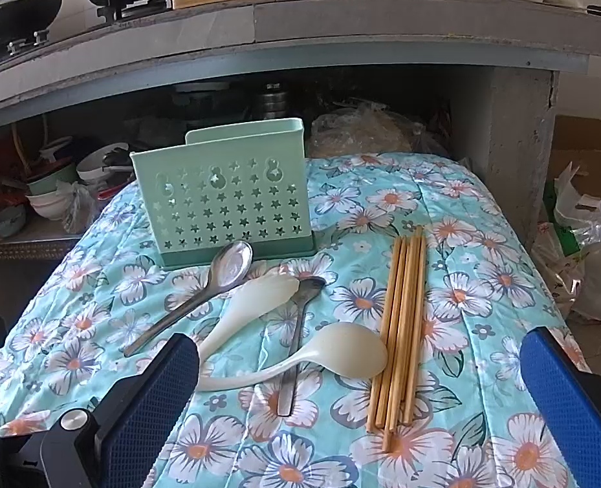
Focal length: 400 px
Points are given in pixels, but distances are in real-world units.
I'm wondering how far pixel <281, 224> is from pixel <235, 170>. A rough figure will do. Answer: about 79 millimetres
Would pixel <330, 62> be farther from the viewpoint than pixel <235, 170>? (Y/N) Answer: Y
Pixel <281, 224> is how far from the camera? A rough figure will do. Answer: about 434 millimetres
